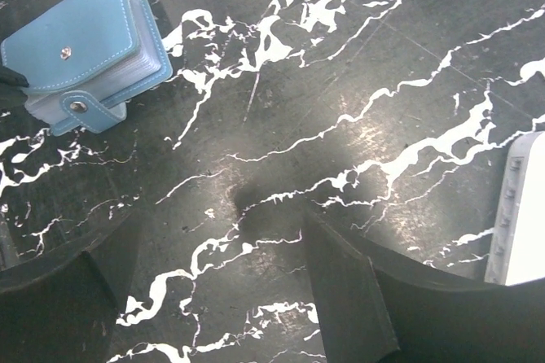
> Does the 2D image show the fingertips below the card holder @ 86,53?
yes
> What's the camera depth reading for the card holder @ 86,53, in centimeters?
21.1 centimetres
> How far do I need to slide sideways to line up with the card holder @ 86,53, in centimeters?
left 8.0 centimetres
